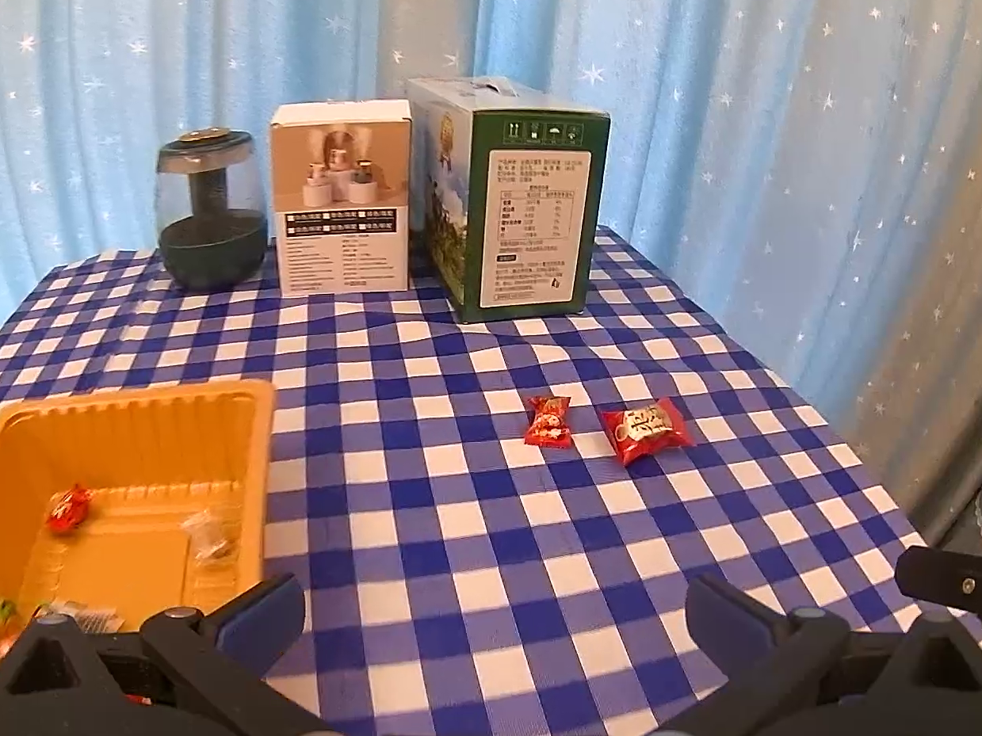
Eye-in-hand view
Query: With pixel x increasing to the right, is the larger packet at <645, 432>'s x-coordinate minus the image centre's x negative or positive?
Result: positive
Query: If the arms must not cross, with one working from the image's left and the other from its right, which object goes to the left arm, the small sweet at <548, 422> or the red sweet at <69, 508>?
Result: the red sweet
